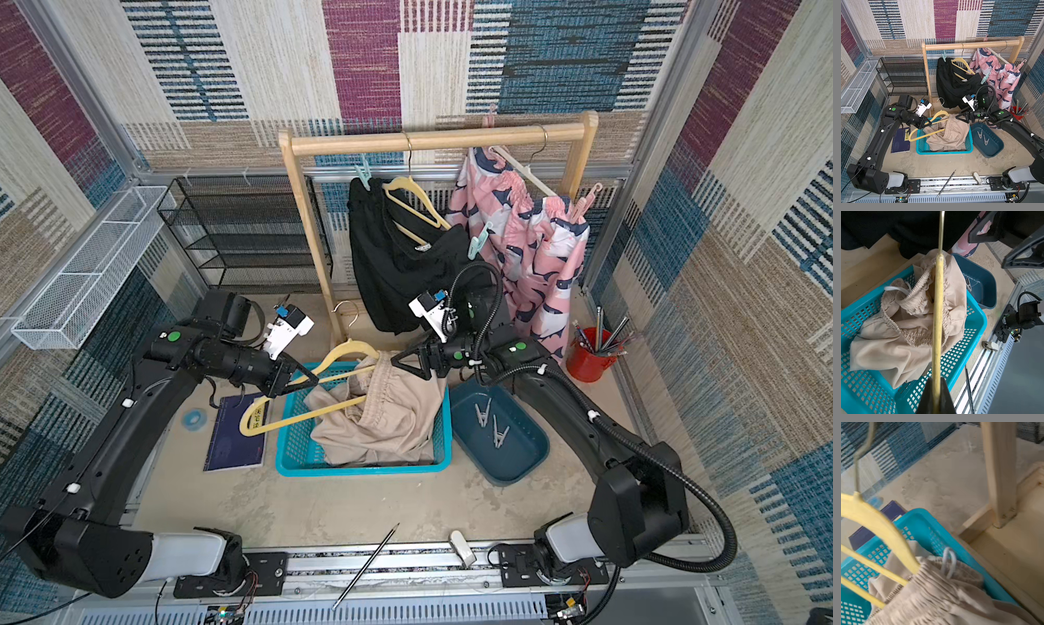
distance to the spot at pixel (960, 438) minus distance to the spot at pixel (938, 484) (metres):
0.12
closer one (the spot at pixel (868, 525), the spot at pixel (1019, 527)):
spot at pixel (868, 525)
the spot at pixel (938, 484) distance from the spot at pixel (911, 423) (metres):
0.28
